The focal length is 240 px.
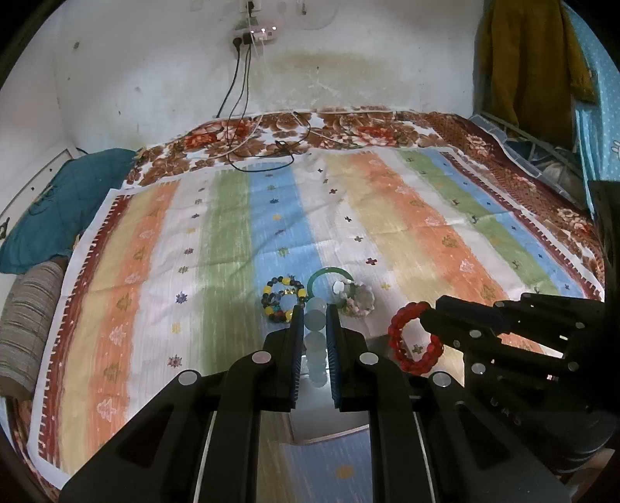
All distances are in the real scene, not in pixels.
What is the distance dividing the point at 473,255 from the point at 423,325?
370mm

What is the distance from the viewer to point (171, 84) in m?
0.635

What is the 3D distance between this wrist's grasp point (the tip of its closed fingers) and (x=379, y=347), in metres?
0.154

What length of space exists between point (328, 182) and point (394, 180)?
0.191 meters

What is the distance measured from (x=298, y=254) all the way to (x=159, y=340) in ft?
0.904

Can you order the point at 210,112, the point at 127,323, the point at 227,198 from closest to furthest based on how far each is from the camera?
the point at 127,323, the point at 227,198, the point at 210,112

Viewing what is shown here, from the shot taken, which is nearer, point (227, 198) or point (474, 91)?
point (227, 198)

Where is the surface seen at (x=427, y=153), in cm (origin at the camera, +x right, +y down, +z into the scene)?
(42.3, -38.3, 76.2)

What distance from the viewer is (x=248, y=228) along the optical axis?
1.533 feet

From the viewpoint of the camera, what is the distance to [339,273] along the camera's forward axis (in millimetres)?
384

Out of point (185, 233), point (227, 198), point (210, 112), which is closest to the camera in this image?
point (185, 233)

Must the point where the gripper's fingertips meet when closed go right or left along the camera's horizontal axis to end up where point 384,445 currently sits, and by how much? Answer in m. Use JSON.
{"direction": "right", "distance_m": 0.017}

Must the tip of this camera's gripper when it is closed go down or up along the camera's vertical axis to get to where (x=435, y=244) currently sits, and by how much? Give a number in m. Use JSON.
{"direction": "up", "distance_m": 0.057}

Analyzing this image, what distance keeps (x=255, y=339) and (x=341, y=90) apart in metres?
0.996

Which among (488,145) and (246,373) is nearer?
(246,373)

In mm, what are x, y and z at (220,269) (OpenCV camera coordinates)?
(-163, 25, 394)

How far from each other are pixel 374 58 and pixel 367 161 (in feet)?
1.853

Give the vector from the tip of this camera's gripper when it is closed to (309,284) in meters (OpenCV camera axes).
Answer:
(-0.008, 0.011, 0.242)

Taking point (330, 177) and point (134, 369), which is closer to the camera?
point (134, 369)

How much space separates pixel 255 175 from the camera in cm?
62.3

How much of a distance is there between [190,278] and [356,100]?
96.7 cm

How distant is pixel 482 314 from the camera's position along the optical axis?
118 mm

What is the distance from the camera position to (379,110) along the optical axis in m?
0.917

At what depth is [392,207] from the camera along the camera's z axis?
1.681 ft

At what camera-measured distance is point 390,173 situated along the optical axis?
25.14 inches

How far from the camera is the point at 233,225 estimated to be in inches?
18.72

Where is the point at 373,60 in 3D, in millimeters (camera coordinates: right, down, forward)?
(254, -841, 746)
